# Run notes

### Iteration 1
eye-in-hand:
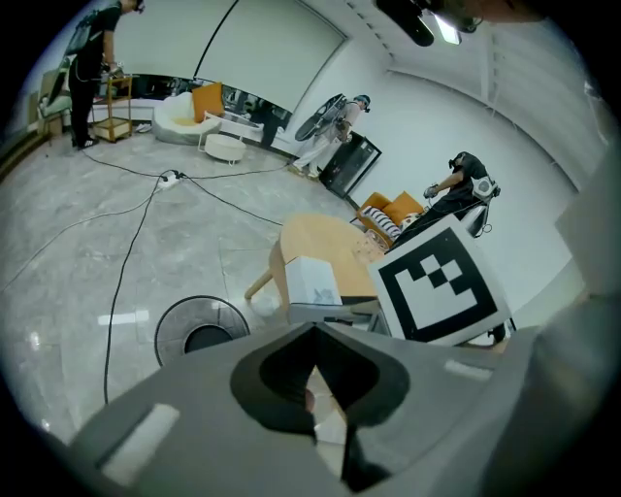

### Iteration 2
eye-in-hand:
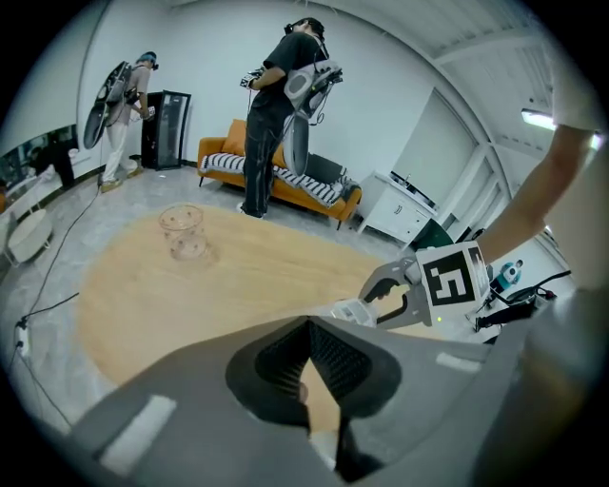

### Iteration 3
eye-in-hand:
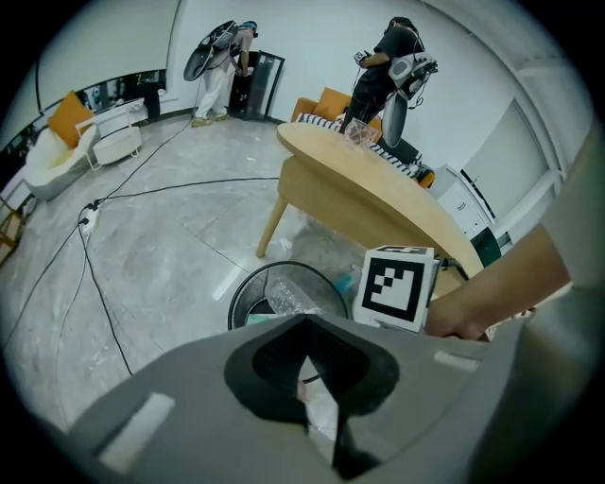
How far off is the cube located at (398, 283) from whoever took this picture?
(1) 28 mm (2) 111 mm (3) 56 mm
(2)
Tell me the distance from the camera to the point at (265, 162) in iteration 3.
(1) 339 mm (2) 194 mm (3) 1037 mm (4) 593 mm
(3)
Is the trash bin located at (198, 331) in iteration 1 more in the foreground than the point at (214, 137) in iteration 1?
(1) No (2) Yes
(2)
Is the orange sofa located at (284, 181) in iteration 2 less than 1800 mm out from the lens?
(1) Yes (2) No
(1)
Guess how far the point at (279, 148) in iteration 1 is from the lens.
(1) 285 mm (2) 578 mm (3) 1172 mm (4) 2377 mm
(4)
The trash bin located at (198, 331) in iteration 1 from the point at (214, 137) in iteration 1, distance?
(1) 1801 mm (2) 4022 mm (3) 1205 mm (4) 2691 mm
(1)
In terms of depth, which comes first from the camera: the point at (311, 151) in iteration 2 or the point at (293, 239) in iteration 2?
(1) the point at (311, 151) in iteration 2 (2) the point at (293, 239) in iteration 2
(2)
